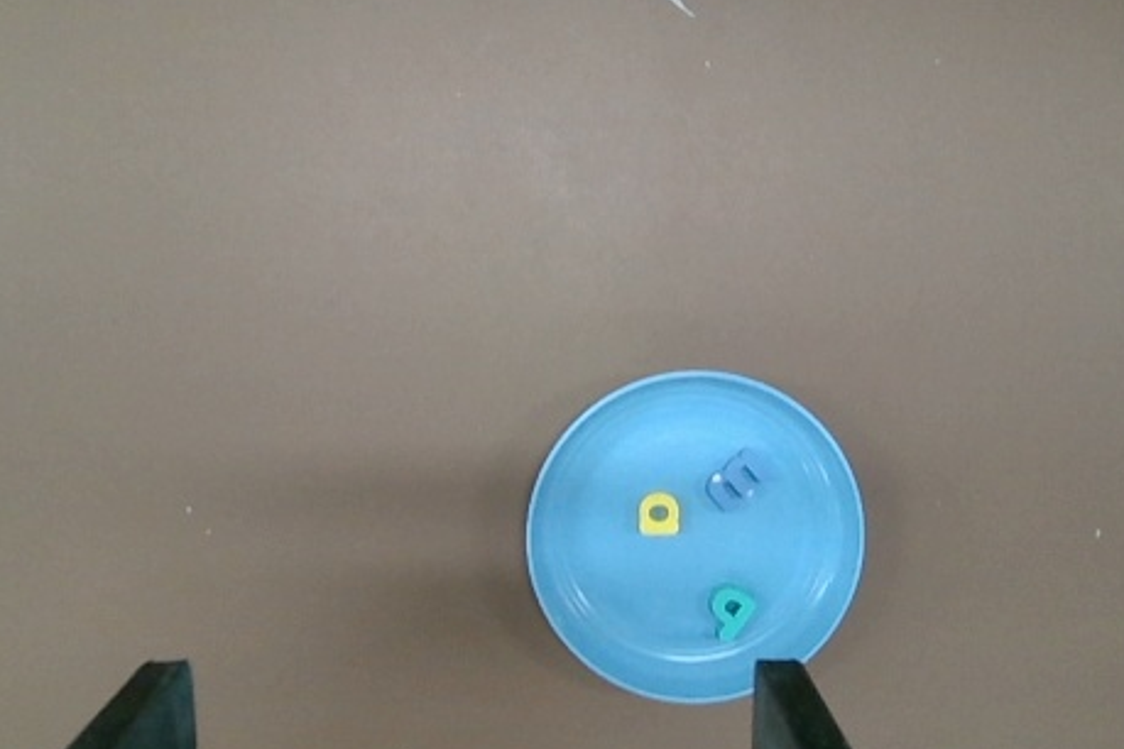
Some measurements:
Operator: The blue plate at pixel column 694, row 507 less wide than 40 cm?
Options: Yes | No
Robot: Yes
